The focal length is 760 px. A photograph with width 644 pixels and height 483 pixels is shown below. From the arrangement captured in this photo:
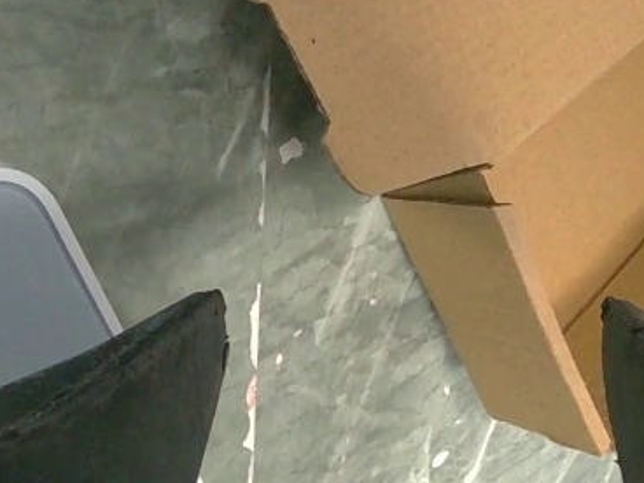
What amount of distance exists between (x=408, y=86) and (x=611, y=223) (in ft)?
0.552

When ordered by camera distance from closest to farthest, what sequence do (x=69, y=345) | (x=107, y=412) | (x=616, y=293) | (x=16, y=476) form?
(x=16, y=476) → (x=107, y=412) → (x=69, y=345) → (x=616, y=293)

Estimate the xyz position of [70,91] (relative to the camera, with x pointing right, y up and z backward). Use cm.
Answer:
(-5.2, 3.2, -16.9)

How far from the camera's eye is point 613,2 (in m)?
0.194

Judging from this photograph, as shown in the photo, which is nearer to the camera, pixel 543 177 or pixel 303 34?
pixel 303 34

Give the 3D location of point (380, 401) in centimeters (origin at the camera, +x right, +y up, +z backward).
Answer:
(2.1, -5.4, -25.6)

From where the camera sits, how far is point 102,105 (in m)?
0.174

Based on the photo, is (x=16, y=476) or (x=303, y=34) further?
(x=303, y=34)

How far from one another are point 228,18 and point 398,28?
52mm

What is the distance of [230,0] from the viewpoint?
0.186 meters

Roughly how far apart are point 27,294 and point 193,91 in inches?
2.44

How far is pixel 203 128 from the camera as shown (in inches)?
7.49

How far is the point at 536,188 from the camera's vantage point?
10.41 inches

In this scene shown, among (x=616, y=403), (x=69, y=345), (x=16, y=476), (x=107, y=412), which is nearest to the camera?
(x=16, y=476)

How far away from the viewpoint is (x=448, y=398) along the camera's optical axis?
280mm

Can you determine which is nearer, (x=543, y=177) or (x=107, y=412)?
(x=107, y=412)

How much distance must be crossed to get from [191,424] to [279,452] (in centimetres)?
10.4

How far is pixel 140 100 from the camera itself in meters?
0.179

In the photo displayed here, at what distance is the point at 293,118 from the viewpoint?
0.206 m

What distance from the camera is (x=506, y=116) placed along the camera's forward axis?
0.180m

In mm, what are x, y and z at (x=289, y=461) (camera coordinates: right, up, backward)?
(-9, -67, -236)

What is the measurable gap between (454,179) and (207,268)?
6.8cm

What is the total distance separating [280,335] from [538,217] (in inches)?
4.19
